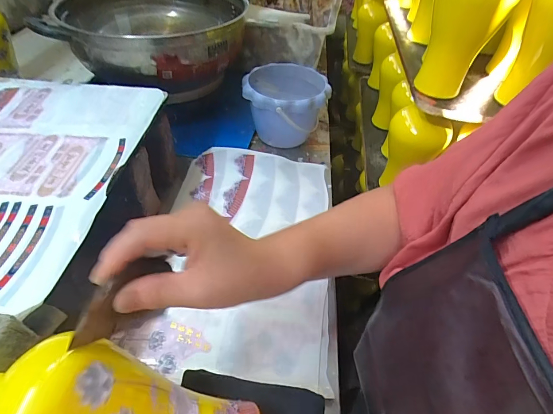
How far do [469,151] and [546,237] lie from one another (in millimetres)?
85

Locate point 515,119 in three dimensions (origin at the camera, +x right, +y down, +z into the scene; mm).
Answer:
(164, -60, 231)

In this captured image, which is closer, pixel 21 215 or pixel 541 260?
pixel 541 260

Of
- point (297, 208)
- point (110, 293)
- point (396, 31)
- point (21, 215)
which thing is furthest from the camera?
point (396, 31)

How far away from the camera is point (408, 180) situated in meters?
0.36

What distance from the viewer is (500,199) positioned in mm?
227

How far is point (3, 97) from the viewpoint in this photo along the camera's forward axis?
0.49 m

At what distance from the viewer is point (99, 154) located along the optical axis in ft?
1.34

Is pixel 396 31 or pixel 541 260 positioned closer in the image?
pixel 541 260

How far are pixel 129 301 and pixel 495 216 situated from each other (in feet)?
0.83

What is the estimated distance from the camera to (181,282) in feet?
0.78

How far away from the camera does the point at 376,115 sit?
0.90 metres

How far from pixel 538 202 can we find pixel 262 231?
0.38 m

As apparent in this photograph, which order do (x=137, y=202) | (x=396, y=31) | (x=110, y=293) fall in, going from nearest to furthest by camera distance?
(x=110, y=293), (x=137, y=202), (x=396, y=31)

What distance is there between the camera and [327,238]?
1.080 ft

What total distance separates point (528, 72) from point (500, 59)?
103mm

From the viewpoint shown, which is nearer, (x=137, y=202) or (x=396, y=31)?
(x=137, y=202)

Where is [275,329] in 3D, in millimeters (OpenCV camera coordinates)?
(-1, 147, 404)

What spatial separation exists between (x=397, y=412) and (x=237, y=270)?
0.497 feet

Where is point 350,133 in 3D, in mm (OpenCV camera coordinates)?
(293, -289, 1329)

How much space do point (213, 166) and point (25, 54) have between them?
0.73 meters

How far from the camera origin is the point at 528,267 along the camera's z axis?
198 millimetres

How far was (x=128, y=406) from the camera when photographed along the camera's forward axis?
207 mm
